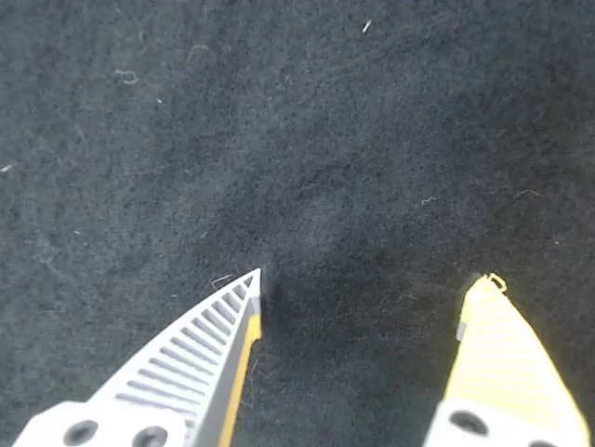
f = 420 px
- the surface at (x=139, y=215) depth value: 4.9 inches
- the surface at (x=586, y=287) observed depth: 5.0 inches
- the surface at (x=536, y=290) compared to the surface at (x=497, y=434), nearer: the surface at (x=497, y=434)
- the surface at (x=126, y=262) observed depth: 4.9 inches
